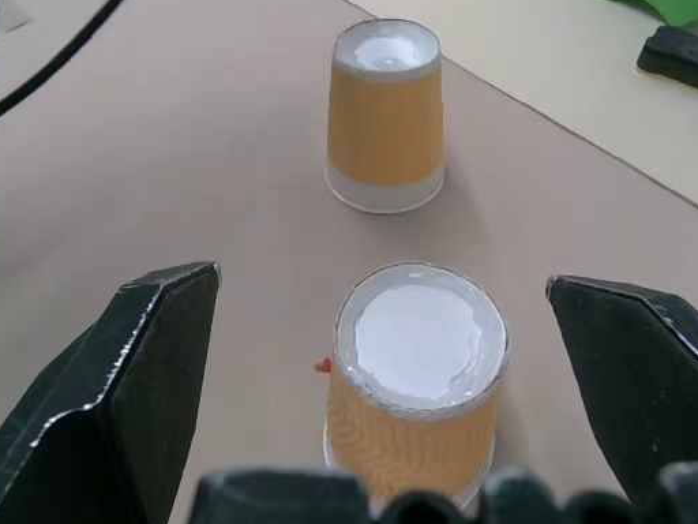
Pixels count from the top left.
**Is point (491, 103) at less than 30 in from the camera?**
Yes.

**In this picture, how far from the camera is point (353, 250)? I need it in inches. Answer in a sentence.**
From the look of it, point (353, 250) is 11.3 in from the camera.

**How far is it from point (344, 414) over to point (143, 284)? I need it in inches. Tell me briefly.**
Straight-line distance, point (344, 414) to point (143, 284): 4.1 in.

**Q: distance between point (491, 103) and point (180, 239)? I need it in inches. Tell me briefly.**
The straight-line distance between point (491, 103) and point (180, 239) is 8.7 in.

